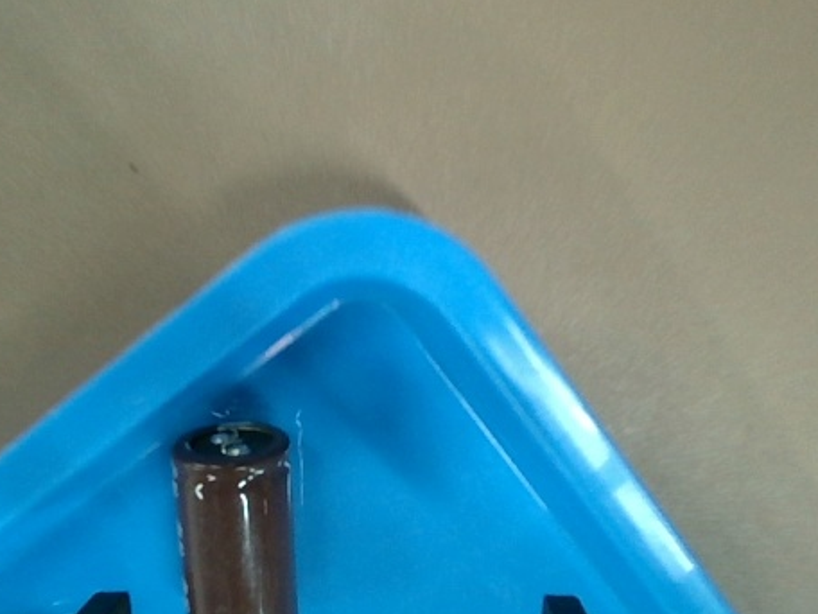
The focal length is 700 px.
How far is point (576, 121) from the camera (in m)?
0.17
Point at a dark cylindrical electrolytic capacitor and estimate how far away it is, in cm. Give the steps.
Position in the image: (234, 471)
Opposite edges: (183, 553), (293, 547)
Size in the image = √((293 - 183)² + (553 - 547)²) = 110 px
True size ≈ 2.5 cm
Distance = focal length · true size / size in the image = 700 · 2.5 / 110 = 15.9 cm
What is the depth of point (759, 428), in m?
0.20
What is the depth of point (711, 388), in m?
0.19
